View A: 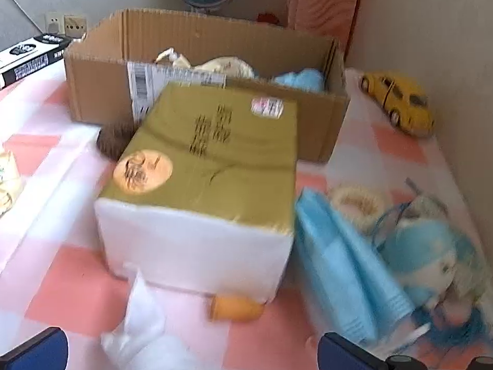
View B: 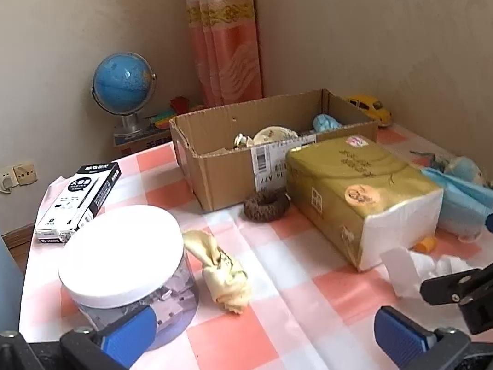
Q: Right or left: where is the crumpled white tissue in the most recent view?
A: Right.
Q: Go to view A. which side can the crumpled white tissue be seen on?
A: Left.
